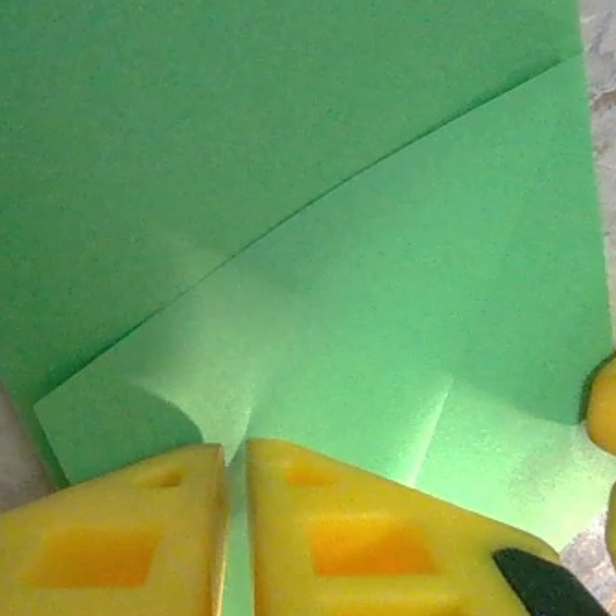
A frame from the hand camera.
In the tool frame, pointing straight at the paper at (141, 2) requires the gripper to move up.
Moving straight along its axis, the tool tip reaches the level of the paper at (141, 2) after 0.8 cm.
